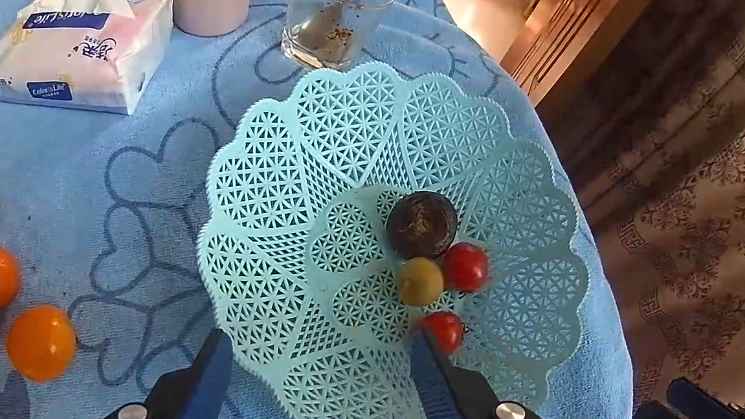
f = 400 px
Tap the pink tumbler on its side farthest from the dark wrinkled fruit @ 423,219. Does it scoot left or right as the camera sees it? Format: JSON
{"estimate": "right"}
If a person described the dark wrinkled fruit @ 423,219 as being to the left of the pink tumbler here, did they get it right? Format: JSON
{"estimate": "no"}
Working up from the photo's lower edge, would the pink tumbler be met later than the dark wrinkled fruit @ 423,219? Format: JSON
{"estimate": "yes"}
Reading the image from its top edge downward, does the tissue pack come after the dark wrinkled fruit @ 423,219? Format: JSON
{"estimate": "no"}
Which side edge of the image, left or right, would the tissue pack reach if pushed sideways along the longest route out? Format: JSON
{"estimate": "right"}
